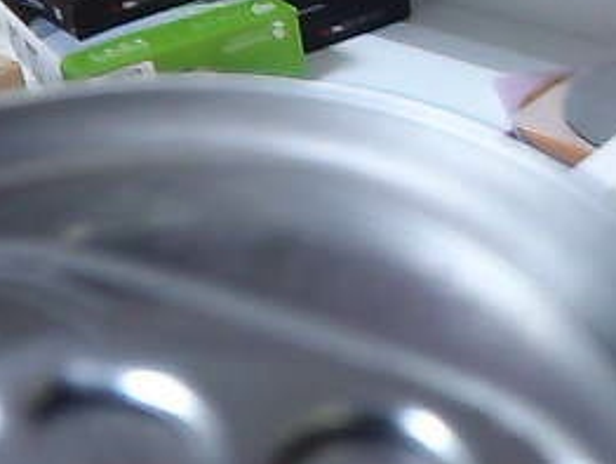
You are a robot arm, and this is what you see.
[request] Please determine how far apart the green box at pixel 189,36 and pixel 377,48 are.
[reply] 12.6 cm.
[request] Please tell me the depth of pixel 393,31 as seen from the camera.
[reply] 67.8 cm.
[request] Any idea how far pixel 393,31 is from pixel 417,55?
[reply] 4.1 cm.
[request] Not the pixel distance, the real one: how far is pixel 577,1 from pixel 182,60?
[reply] 23.2 cm.
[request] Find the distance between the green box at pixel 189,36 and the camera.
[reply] 59.1 cm.
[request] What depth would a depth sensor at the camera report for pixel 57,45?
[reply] 61.0 cm.
